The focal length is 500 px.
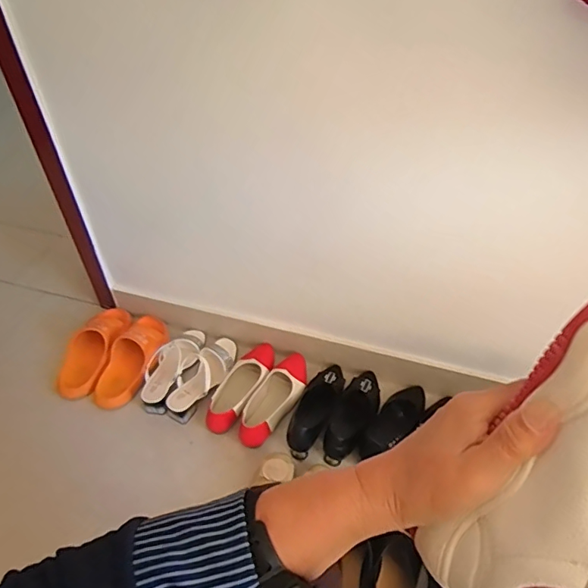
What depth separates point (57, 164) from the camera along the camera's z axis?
3.343ft

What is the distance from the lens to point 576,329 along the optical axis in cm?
25.0

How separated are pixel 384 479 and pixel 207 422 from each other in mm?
798

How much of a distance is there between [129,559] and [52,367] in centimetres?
105.2

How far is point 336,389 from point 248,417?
202 mm

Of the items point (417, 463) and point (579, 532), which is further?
point (417, 463)

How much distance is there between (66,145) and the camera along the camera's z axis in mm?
980

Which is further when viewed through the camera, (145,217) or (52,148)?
(145,217)

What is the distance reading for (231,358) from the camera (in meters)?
1.198

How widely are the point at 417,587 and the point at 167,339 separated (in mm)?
736

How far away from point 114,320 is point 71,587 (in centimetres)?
100.7

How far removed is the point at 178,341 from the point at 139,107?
1.701 ft

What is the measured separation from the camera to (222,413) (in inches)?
41.22

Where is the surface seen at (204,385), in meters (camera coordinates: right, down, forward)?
(-0.196, 0.199, 1.093)

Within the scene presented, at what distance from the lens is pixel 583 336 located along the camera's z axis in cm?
24.5

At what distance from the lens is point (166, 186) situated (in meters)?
1.108

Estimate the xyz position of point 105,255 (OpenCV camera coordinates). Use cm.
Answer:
(-44.7, -9.1, 118.8)

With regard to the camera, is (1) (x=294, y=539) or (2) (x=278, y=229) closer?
(1) (x=294, y=539)

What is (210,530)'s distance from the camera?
309mm

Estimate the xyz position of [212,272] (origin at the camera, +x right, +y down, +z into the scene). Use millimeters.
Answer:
(-198, -52, 1217)

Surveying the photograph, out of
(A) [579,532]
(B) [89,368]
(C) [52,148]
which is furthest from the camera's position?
(B) [89,368]

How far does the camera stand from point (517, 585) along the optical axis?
9.88 inches

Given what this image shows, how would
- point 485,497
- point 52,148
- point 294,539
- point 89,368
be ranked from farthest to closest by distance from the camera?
point 89,368, point 52,148, point 294,539, point 485,497
